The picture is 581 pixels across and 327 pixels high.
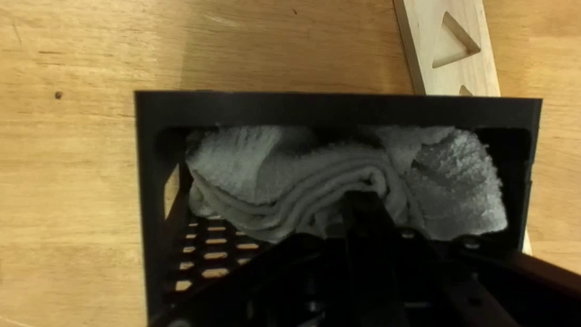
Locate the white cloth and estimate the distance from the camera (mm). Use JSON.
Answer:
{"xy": [317, 172], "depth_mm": 173}

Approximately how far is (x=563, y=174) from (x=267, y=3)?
0.843 ft

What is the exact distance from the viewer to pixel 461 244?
120 millimetres

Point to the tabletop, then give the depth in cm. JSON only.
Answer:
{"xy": [70, 184], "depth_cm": 23.6}

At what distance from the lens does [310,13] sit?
0.795ft

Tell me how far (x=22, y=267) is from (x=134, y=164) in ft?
0.308

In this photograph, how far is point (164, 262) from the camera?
0.134 m

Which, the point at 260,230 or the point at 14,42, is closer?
the point at 260,230

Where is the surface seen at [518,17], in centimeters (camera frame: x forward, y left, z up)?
(26.8, -15.8, 10.1)

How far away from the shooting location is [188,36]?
0.761ft

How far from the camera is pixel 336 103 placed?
0.380 feet

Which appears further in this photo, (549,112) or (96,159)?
(549,112)

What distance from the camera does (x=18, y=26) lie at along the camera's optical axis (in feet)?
0.708

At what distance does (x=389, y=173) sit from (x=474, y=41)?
0.463 ft

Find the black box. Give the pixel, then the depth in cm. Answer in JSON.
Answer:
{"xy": [322, 109], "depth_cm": 11.6}

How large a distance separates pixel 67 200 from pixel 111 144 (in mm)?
44

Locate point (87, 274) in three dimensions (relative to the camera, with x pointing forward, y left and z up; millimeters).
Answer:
(248, 130, -71)

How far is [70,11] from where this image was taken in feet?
0.718

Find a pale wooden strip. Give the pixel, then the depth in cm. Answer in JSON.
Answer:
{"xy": [447, 39], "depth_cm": 25.5}

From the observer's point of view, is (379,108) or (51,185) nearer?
(379,108)

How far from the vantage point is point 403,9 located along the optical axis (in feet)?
0.795
